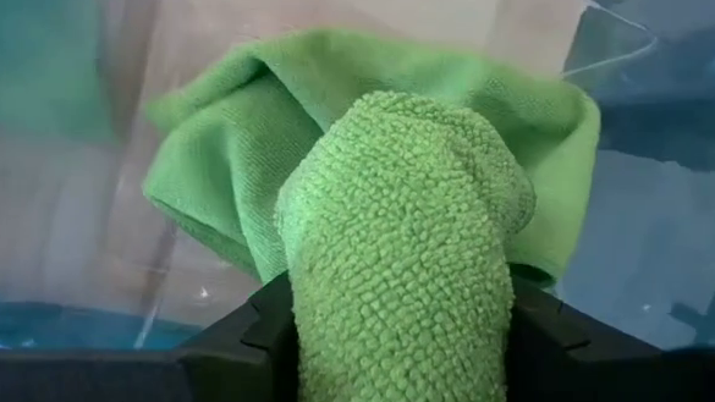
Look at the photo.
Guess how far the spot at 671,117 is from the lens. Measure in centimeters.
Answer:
about 25.4 cm
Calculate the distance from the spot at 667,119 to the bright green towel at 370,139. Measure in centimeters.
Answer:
about 26.9 cm
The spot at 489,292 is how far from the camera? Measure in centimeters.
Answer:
about 7.1 cm
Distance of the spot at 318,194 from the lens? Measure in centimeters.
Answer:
about 7.7 cm
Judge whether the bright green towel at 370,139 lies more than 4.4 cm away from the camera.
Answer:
yep
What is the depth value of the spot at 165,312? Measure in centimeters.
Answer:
about 21.5 cm
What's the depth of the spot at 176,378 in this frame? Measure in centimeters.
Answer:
about 3.5 cm
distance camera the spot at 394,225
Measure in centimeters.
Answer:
about 7.0 cm
